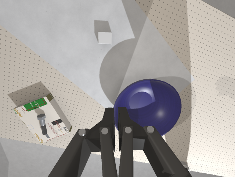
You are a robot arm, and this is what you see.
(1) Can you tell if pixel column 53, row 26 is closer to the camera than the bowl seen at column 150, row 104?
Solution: yes
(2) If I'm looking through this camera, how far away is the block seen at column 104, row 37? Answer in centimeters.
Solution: 27.5
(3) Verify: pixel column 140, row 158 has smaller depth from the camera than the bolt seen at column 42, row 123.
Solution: no
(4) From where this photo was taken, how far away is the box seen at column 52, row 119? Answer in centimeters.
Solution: 32.7
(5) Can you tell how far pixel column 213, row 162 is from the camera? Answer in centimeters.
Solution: 50.4
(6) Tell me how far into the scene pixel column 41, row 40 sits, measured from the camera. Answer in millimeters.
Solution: 282
